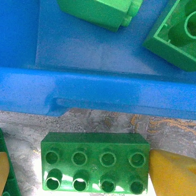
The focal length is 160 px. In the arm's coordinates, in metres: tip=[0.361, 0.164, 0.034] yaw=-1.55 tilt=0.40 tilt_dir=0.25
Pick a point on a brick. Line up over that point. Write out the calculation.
Brick: at (94, 161)
Spot straight below the gripper: (78, 158)
Gap right in the picture ≈ 0.009 m
Gap up in the picture ≈ -0.002 m
Picture right, in the arm's axes = (cos(yaw), sin(yaw)) = (cos(-1.55), sin(-1.55)) = (0.021, -1.000)
Picture up, in the arm's axes = (-sin(yaw), cos(yaw)) = (1.000, 0.021)
Move = gap right × picture right + gap up × picture up = 0.009 × (0.021, -1.000) + (-0.002) × (1.000, 0.021) = (-0.002, -0.009) m
Target = tip + move = (0.361, 0.164) + (-0.002, -0.009) = (0.359, 0.155) m
Length of the move = √((-0.002)² + (-0.009)²) = 0.009 m
Lined up before moving (within 0.02 m)? 0.009 < 0.02, so yes
